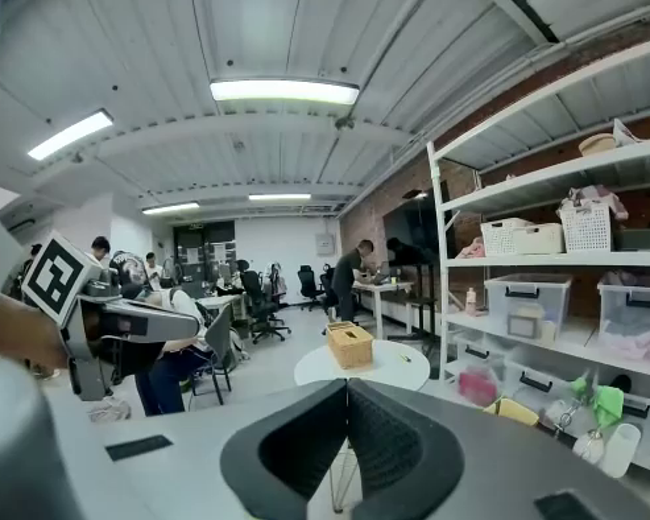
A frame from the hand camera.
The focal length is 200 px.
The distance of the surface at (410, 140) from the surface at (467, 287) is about 2.077 meters.
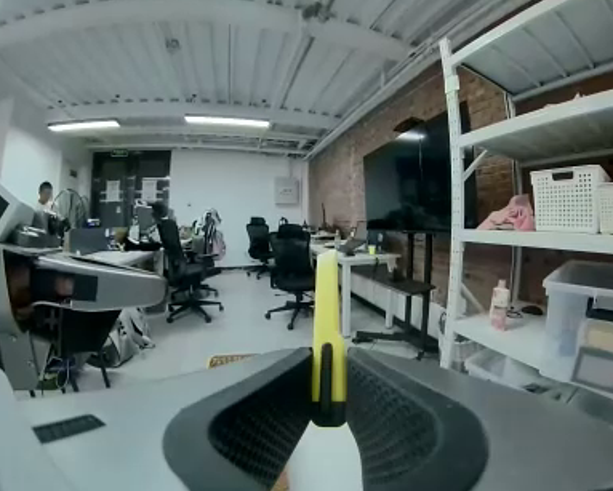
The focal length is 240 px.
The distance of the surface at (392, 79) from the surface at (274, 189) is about 3.913 meters.
